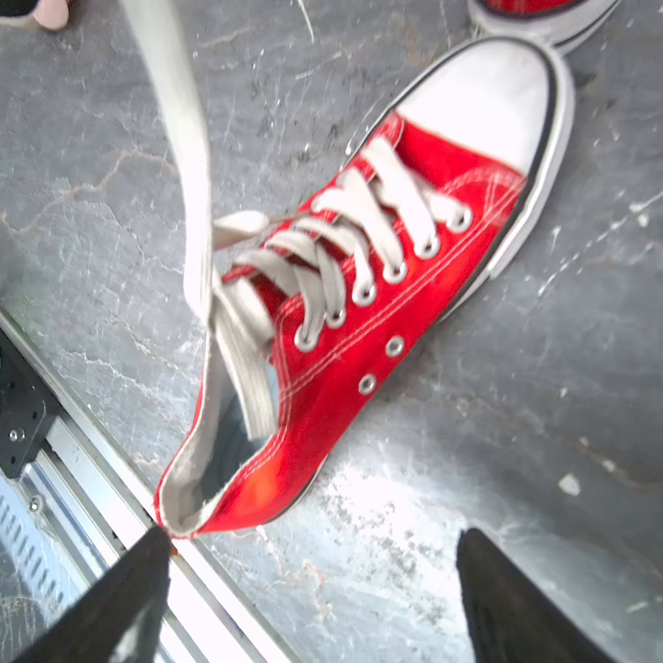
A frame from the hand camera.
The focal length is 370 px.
pointing at the shoe near (x=561, y=21): required horizontal and vertical move
Answer in a sentence. -> Centering the claw on the shoe near (x=561, y=21) means moving it 105 millimetres to the right and 129 millimetres up.
Depth estimate for the shoe near (x=561, y=21), please. Answer in a sentence. -> The distance between the lens and the shoe near (x=561, y=21) is 164 millimetres.
